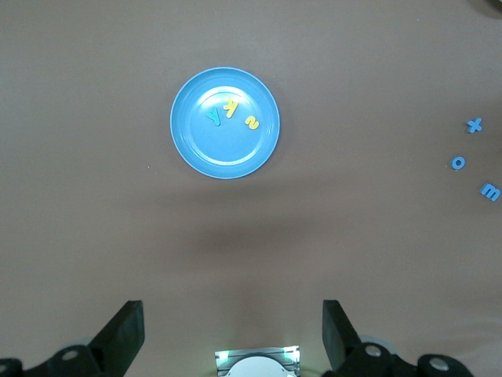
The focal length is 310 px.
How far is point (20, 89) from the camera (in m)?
0.546
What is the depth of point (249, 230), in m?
0.621
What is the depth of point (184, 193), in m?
0.599
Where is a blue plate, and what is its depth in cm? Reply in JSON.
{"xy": [225, 122], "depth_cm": 56.2}
